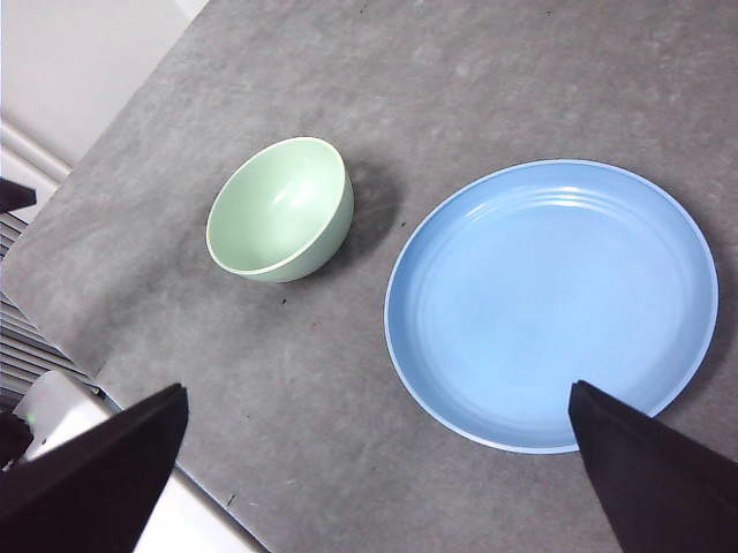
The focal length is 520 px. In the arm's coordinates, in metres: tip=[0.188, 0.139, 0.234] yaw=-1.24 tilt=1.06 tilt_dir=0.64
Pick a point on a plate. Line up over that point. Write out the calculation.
Plate: pixel (552, 302)
Where the gripper would land: (563, 535)
Offset right in the image ≈ 0.021 m (measured in the arm's xy plane; from this camera angle, the point appears left of the landing spot)
Offset up in the image ≈ 0.135 m
Image right, in the arm's axes = (cos(yaw), sin(yaw)) = (cos(-1.24), sin(-1.24)) = (0.325, -0.946)
Image up, in the arm's axes = (-sin(yaw), cos(yaw)) = (0.946, 0.325)
Move = offset right × image right + offset up × image up = 0.021 × (0.325, -0.946) + 0.135 × (0.946, 0.325) = (0.135, 0.024) m
Target = tip + move = (0.188, 0.139) + (0.135, 0.024) = (0.323, 0.163) m
Distance to move = √(0.135² + 0.024²) = 0.137 m
Already lined up (within 0.02 m)? 0.137 ≥ 0.02, so no
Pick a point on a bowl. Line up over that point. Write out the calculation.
Bowl: pixel (283, 207)
Where the gripper would land: (563, 535)
Offset right in the image ≈ -0.197 m
Offset up in the image ≈ 0.286 m
Image right, in the arm's axes = (cos(yaw), sin(yaw)) = (cos(-1.24), sin(-1.24)) = (0.325, -0.946)
Image up, in the arm's axes = (-sin(yaw), cos(yaw)) = (0.946, 0.325)
Move = offset right × image right + offset up × image up = -0.197 × (0.325, -0.946) + 0.286 × (0.946, 0.325) = (0.207, 0.279) m
Target = tip + move = (0.188, 0.139) + (0.207, 0.279) = (0.395, 0.418) m
Distance to move = √(0.207² + 0.279²) = 0.347 m
Already lined up (within 0.02 m)? 0.347 ≥ 0.02, so no
